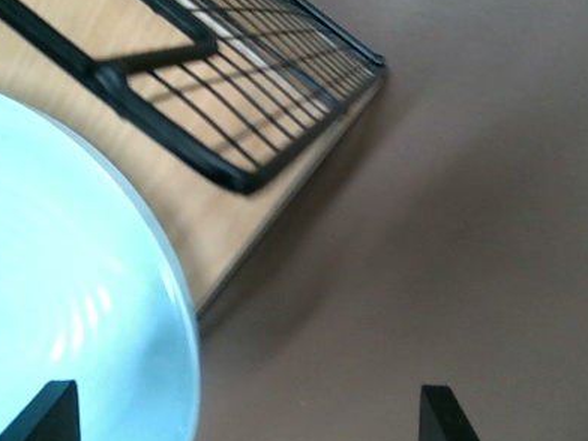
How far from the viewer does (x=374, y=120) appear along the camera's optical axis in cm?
33.2

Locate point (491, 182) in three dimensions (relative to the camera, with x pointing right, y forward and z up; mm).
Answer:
(112, 327, 22)

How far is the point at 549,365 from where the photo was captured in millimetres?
354

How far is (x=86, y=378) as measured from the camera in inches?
8.63

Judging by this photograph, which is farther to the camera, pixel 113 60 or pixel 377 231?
pixel 377 231

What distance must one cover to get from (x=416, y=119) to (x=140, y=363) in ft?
0.661

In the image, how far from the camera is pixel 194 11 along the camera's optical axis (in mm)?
158

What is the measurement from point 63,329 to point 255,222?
85 mm

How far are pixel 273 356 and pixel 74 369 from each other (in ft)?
0.645

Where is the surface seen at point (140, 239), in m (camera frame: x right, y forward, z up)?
(-0.050, 0.189, -0.006)

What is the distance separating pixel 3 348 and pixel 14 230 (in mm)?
51

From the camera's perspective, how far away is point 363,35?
12.50 inches

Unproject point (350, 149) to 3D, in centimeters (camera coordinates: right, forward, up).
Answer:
(3.3, 34.1, 4.2)

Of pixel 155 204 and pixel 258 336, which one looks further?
pixel 258 336

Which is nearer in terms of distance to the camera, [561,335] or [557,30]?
[557,30]

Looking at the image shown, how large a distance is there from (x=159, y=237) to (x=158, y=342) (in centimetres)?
4.0

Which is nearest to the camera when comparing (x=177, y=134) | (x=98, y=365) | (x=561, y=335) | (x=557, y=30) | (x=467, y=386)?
(x=177, y=134)

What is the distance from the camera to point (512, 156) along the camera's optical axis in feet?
1.050

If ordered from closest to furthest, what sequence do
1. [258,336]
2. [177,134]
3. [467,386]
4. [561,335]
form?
[177,134], [561,335], [467,386], [258,336]

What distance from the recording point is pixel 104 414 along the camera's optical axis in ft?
0.731

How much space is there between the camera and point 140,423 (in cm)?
21.6

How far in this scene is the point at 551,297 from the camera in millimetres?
341

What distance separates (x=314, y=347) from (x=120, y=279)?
21.3 centimetres
